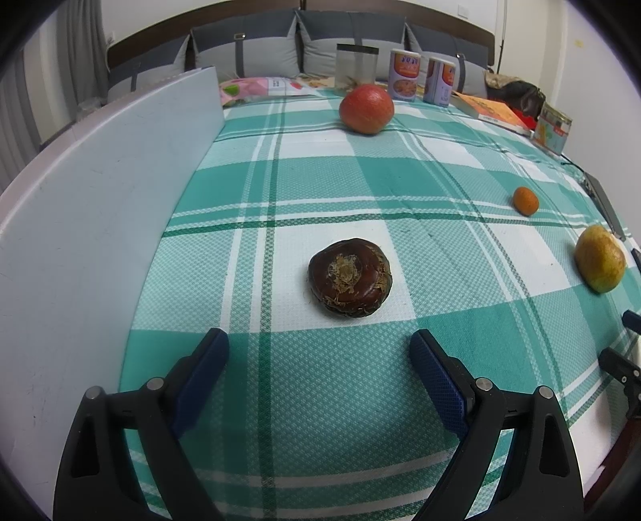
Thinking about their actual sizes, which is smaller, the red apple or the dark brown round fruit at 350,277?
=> dark brown round fruit
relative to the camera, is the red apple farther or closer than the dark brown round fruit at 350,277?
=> farther
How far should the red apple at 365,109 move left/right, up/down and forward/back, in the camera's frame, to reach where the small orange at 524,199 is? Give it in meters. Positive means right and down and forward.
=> [0.152, 0.111, -0.061]
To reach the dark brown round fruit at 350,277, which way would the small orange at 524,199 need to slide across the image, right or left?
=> left
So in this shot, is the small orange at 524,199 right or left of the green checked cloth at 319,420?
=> right
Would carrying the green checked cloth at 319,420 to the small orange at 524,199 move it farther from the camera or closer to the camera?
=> farther
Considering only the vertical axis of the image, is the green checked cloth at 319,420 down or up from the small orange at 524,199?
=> down
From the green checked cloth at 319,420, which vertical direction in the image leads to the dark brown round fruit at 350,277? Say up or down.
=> up
